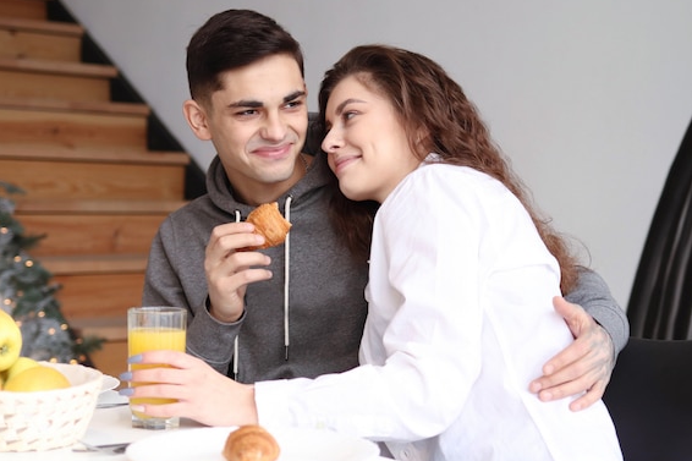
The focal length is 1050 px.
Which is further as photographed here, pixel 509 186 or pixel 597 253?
pixel 597 253

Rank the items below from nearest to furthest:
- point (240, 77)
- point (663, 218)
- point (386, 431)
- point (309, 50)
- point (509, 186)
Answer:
point (386, 431) < point (509, 186) < point (240, 77) < point (663, 218) < point (309, 50)

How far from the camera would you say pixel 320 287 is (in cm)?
199

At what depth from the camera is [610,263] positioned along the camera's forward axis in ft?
8.62

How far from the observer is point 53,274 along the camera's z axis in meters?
3.86

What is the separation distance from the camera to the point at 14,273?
3767 mm

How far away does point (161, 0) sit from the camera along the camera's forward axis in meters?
4.59

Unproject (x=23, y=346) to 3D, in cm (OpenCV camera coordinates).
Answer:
(-112, 40, 366)

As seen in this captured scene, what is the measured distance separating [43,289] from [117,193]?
0.84 m

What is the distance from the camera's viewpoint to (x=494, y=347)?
1383 mm

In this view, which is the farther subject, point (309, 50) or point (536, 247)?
point (309, 50)

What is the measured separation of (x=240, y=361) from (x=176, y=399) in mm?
691

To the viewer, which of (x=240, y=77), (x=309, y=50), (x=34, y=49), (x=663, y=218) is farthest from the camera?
(x=34, y=49)

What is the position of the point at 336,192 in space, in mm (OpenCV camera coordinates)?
(-18, -73, 2024)

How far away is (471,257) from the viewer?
1360mm

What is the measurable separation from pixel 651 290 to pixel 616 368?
1054 millimetres

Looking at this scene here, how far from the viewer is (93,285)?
13.1ft

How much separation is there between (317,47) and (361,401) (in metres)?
2.53

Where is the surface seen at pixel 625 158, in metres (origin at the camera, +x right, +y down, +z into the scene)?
(0.69, -0.18, 2.59)

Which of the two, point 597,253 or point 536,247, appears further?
point 597,253

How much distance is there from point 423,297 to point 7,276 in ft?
9.10

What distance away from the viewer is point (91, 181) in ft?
14.7

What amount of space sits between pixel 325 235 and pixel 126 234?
2422mm
